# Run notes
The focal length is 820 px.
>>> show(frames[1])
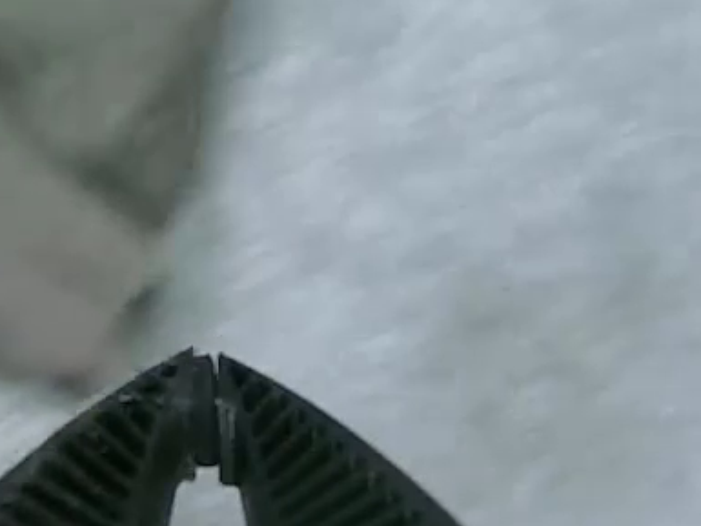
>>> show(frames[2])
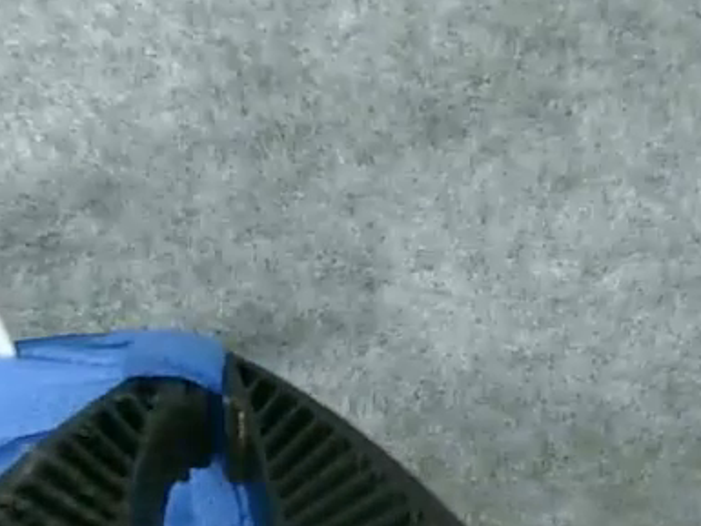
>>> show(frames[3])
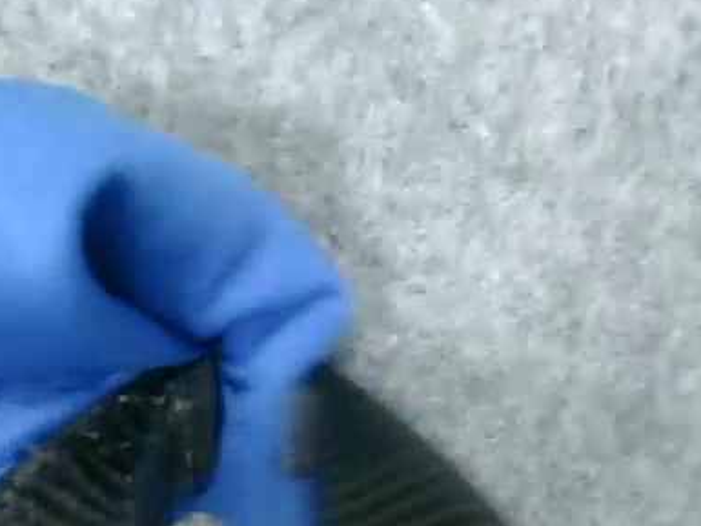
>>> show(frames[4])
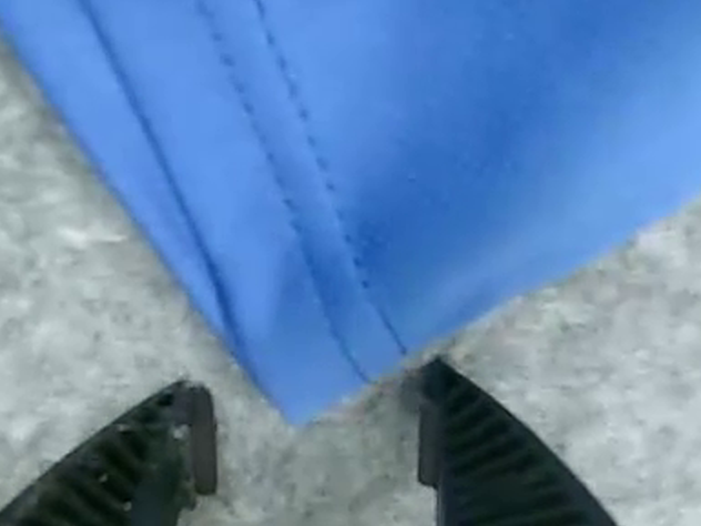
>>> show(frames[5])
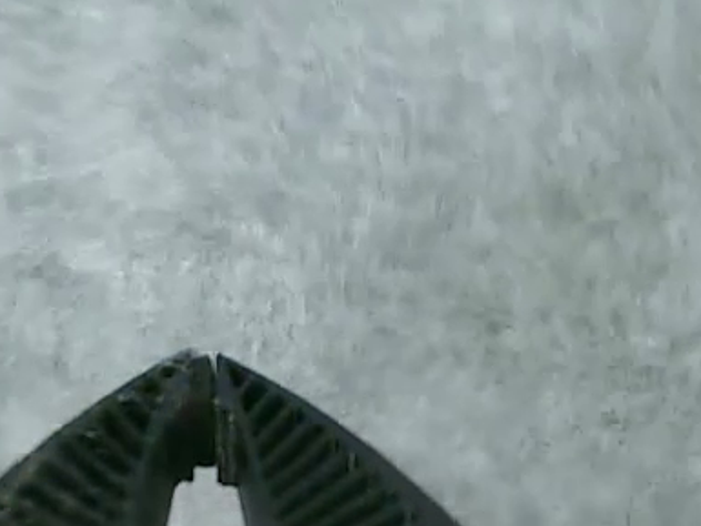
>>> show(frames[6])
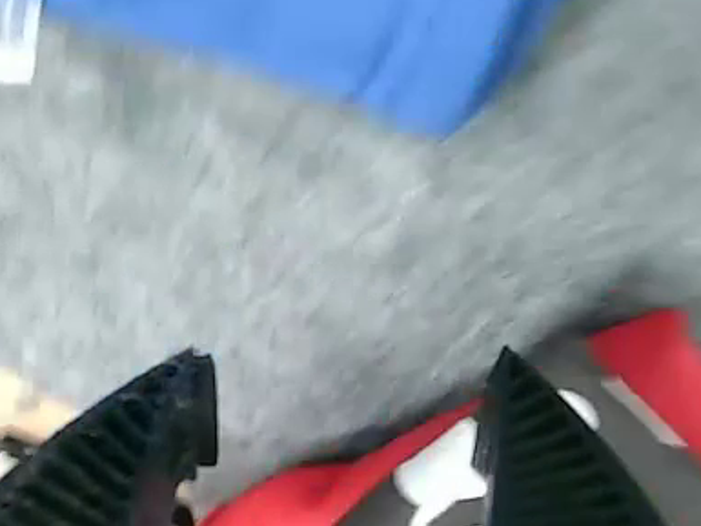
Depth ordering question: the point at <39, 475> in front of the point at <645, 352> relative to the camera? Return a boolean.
true
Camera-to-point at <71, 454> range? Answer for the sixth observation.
10.2 centimetres
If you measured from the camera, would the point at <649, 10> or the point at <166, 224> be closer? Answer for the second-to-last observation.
the point at <166, 224>
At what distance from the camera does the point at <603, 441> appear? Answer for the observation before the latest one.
20.4 centimetres
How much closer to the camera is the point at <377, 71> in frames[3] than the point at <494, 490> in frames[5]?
6.6 centimetres
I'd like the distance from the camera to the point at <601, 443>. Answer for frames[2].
19.1 centimetres
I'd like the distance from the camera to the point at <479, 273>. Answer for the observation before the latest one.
20.0 centimetres
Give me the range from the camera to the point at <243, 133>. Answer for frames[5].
18.9 centimetres
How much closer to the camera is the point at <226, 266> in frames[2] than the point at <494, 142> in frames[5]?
3.0 centimetres
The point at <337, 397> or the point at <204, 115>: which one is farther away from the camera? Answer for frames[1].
the point at <337, 397>
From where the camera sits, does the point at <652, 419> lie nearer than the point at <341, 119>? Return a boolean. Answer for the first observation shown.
false
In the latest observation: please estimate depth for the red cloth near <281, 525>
21.2 centimetres
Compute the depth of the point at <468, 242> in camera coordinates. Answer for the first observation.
26.2 centimetres
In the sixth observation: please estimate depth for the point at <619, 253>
19.3 centimetres
